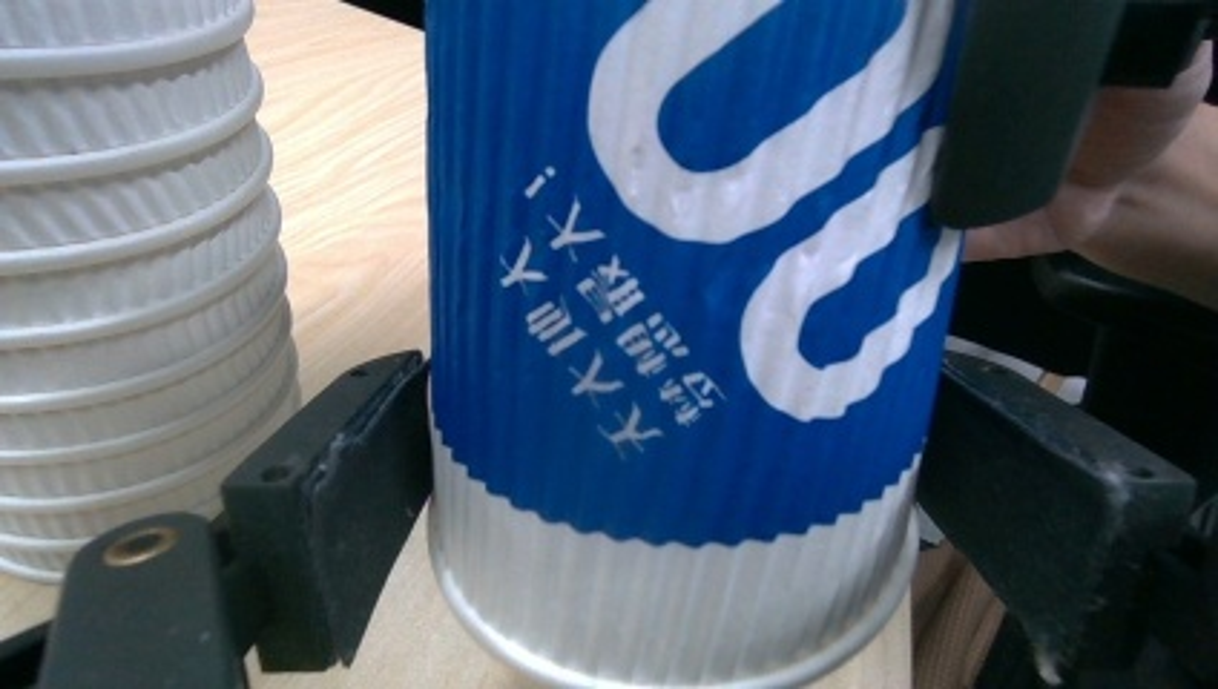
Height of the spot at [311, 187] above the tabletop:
0.0 inches
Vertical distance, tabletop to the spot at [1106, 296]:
1.7 inches
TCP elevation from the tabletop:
3.5 inches
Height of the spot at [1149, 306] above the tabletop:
1.9 inches
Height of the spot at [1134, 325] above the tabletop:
1.4 inches
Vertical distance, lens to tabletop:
6.4 inches
